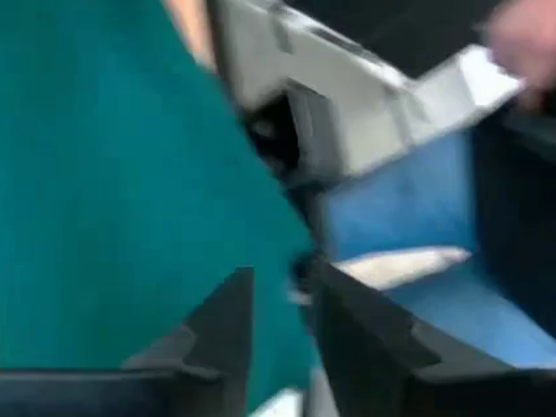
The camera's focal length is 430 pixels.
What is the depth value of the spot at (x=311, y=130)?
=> 7.1in
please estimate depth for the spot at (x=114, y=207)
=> 6.3in
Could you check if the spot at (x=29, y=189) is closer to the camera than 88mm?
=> no
